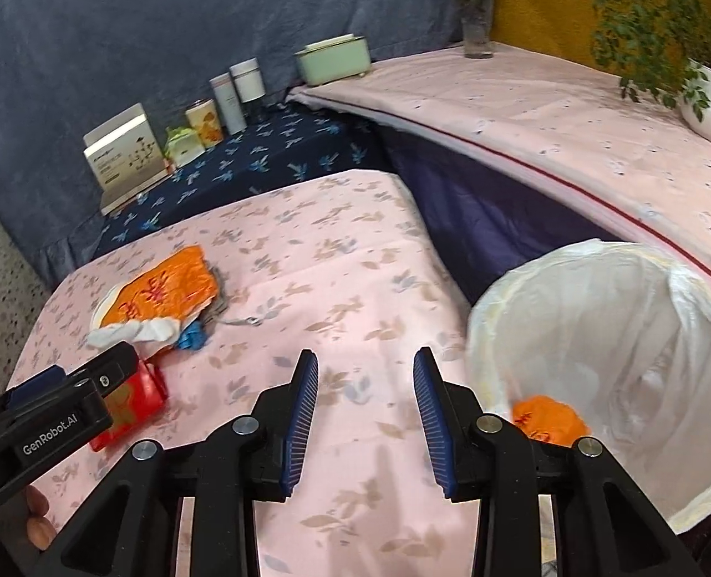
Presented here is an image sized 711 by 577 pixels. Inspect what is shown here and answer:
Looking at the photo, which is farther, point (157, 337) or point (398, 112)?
point (398, 112)

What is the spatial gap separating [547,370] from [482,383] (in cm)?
20.8

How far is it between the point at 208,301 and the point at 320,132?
568 mm

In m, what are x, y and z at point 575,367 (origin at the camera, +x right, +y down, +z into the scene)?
(0.262, 0.097, 0.342)

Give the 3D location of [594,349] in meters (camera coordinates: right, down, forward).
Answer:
(0.269, 0.072, 0.316)

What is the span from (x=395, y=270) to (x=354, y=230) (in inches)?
3.23

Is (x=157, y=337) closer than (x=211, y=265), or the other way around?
(x=157, y=337)

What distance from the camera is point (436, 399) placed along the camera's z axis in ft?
0.301

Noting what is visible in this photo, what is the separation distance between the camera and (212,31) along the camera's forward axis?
0.704 meters

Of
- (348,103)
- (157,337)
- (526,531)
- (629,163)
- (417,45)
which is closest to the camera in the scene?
(526,531)

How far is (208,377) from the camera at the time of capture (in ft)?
0.879

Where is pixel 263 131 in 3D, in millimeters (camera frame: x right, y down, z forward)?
(-256, -430, 852)

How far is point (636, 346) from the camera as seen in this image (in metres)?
0.266

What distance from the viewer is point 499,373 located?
0.204 meters

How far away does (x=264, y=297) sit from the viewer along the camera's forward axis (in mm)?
322

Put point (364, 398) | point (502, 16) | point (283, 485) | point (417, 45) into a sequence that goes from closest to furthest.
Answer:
point (283, 485), point (364, 398), point (502, 16), point (417, 45)

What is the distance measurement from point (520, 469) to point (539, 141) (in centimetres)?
40.0

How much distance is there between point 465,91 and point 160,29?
81.8 centimetres

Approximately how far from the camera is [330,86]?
0.775 metres

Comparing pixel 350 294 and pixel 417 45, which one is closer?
pixel 350 294

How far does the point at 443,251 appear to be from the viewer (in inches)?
33.78

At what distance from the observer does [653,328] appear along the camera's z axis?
24.1 cm

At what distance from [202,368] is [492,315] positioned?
241mm
